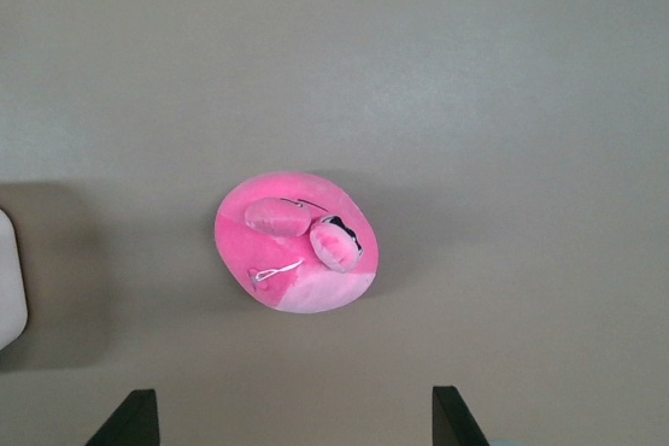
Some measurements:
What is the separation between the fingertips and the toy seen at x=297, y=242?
Approximately 11.0 inches
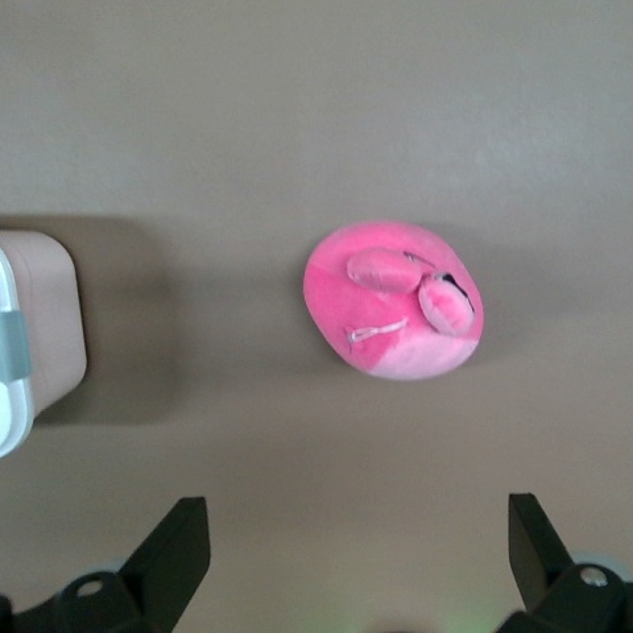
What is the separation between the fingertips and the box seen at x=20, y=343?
Approximately 15.3 inches
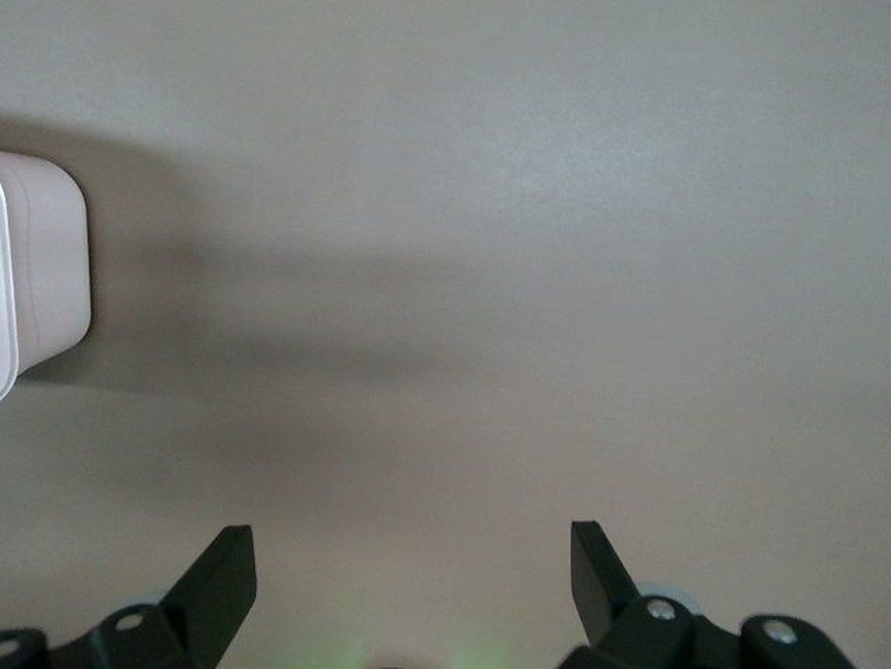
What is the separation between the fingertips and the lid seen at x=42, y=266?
Approximately 17.4 inches
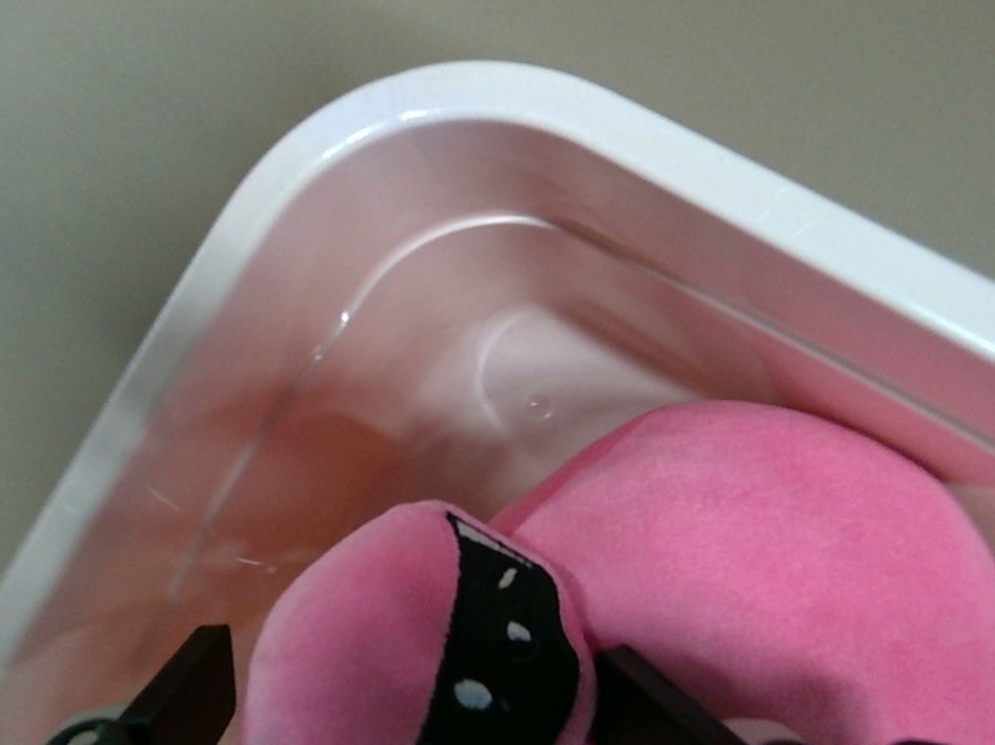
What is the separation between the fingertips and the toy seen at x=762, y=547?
Approximately 3.3 inches
